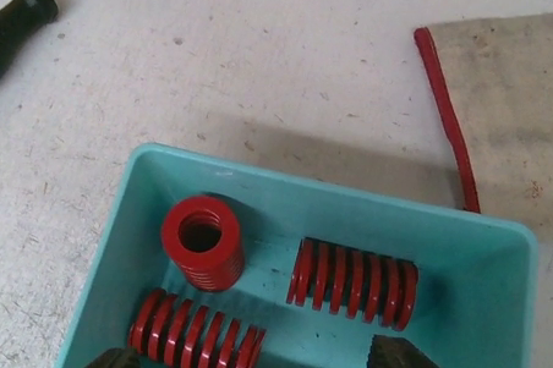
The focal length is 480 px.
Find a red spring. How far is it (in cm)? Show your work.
Location: (178, 339)
Edge pixels: (137, 315), (253, 364)
Apparent span = sqrt((253 - 137)**2 + (364 - 315)**2) = 126 px
Physical span ~ 5.0 cm
Distance = focal length * physical span / apparent span = 480 * 5.0 / 126 = 19.0 cm
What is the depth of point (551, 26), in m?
0.260
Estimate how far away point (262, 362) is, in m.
0.211
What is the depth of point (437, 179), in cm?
24.1
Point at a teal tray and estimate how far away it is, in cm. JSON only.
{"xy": [471, 323], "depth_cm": 18.0}
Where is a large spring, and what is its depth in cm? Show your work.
Location: (371, 284)
Edge pixels: (294, 268), (415, 298)
Apparent span = sqrt((415 - 294)**2 + (298 - 268)**2) = 125 px
Physical span ~ 5.0 cm
Distance = focal length * physical span / apparent span = 480 * 5.0 / 125 = 19.2 cm
